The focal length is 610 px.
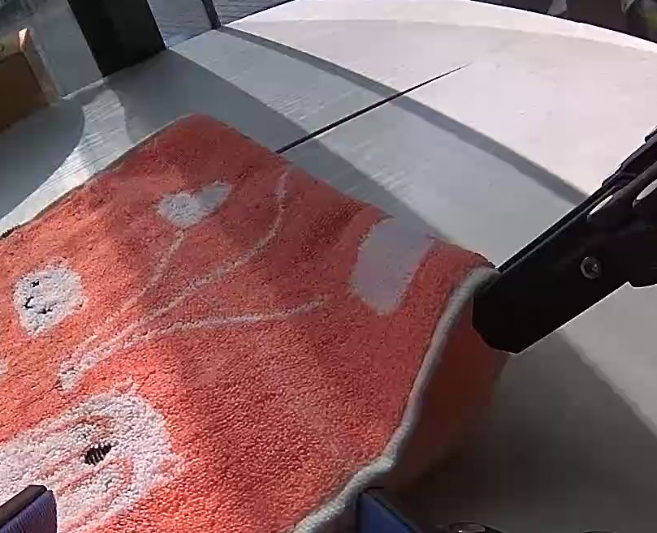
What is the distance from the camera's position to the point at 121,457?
18.3 cm

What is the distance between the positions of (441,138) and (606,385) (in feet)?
0.58

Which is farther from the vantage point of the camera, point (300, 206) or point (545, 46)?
point (545, 46)

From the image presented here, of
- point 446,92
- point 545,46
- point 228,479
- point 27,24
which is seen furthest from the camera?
point 27,24

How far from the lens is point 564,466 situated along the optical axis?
16.3 cm

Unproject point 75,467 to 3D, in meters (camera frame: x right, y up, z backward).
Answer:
(-0.084, -0.067, -0.183)

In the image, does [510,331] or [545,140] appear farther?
[545,140]

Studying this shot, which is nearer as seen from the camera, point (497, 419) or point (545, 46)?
point (497, 419)

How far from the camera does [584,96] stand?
1.098ft

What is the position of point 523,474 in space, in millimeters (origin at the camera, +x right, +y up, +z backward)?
(59, -58, -164)

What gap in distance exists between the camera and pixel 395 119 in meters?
0.35

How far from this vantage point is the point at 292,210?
27.1cm

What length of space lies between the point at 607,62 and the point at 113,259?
13.42 inches

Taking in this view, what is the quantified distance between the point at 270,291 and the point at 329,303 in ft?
0.08

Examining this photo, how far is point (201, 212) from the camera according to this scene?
28.6 cm

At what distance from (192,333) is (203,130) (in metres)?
0.16

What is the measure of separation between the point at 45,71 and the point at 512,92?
1.766 feet

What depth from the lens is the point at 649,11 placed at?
198.2 cm

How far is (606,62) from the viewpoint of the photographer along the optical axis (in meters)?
0.37

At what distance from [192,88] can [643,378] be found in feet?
1.32

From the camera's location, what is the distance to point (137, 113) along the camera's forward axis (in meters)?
0.46

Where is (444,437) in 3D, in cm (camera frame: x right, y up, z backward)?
(3.4, -4.8, -16.8)

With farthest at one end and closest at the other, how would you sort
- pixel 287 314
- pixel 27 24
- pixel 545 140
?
1. pixel 27 24
2. pixel 545 140
3. pixel 287 314
